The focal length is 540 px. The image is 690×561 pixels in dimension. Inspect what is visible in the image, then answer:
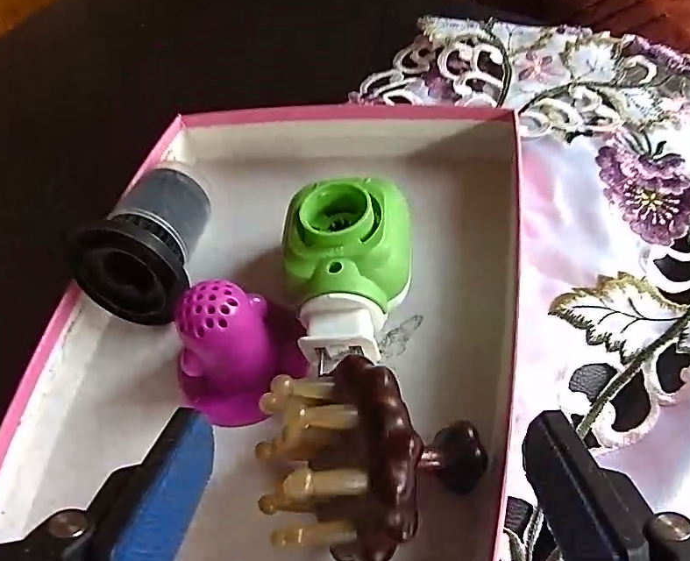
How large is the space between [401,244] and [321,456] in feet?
0.287

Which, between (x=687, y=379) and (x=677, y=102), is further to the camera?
(x=677, y=102)

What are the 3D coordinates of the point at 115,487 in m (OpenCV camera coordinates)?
(-0.041, 0.037, 0.084)

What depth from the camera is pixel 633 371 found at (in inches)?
7.42

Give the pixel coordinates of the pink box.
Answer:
(508, 326)

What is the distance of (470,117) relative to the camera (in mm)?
246

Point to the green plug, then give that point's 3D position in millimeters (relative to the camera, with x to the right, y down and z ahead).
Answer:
(348,243), at (1, -14, 197)

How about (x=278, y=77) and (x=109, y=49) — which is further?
(x=109, y=49)

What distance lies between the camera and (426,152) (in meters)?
0.265

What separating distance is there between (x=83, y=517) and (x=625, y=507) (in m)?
0.088

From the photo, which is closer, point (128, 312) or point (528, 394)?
point (528, 394)

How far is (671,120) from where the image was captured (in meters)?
0.261

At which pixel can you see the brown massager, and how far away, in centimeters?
[364,471], 13.9 centimeters

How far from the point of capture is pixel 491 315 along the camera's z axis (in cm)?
20.9

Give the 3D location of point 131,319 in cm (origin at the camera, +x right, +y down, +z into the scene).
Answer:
(-9.9, 1.8, 23.6)

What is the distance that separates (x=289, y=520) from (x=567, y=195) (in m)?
0.186

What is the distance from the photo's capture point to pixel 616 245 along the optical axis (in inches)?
8.58

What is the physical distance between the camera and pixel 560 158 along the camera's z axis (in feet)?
0.822

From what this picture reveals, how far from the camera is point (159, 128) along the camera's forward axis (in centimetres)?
34.7

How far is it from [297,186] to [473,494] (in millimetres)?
174
